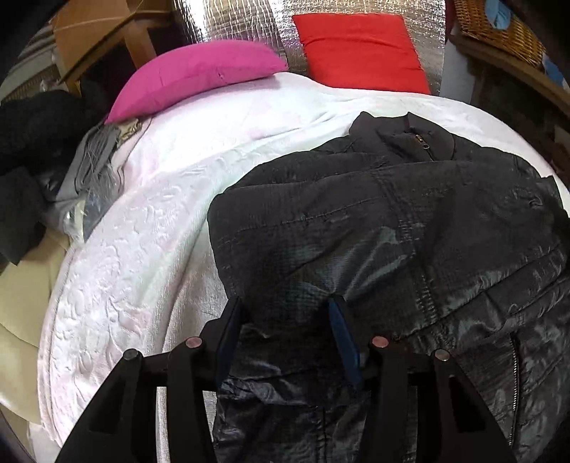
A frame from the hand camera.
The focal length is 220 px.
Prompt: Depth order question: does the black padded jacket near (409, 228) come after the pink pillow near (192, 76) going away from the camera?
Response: no

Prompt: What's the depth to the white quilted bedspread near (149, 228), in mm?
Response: 269mm

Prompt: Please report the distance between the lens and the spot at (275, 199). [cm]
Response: 19.1cm

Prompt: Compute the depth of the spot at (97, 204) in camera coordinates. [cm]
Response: 33.8cm

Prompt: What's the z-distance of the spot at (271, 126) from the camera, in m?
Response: 0.363m

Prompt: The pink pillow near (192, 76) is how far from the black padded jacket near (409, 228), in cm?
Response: 44.9cm

